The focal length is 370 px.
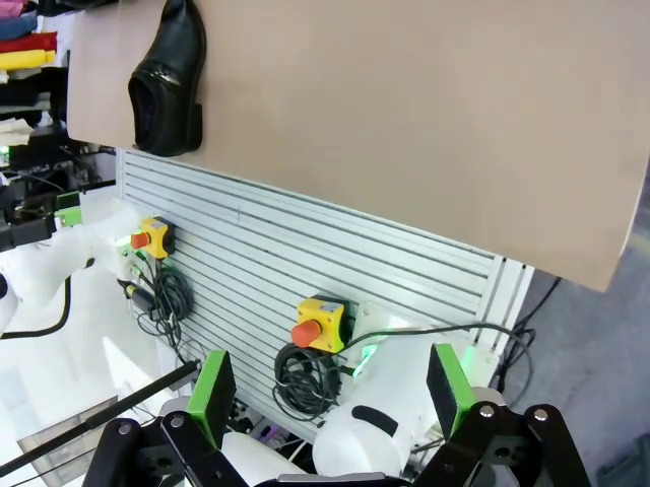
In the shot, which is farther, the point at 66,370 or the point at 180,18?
the point at 66,370

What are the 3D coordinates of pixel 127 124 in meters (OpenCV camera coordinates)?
(-0.392, -0.253, 0.638)

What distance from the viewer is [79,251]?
771 millimetres

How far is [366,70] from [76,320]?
6.750 ft

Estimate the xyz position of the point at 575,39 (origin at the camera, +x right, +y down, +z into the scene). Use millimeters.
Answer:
(233, -197, 245)

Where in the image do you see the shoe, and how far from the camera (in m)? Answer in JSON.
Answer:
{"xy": [168, 76], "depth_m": 0.443}

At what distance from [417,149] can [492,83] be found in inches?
4.10

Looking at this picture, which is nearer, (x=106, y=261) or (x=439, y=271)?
(x=439, y=271)

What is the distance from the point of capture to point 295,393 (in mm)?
720

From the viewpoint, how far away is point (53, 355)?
5.473ft

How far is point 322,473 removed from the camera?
1.309 ft

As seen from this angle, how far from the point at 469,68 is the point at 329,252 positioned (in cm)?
38.5

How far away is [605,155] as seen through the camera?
0.867 ft

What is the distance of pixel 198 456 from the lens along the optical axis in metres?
0.080

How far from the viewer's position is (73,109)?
77.5cm

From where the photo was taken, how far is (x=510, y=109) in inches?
11.95

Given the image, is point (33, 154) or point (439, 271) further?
point (33, 154)

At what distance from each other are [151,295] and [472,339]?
33.18 inches
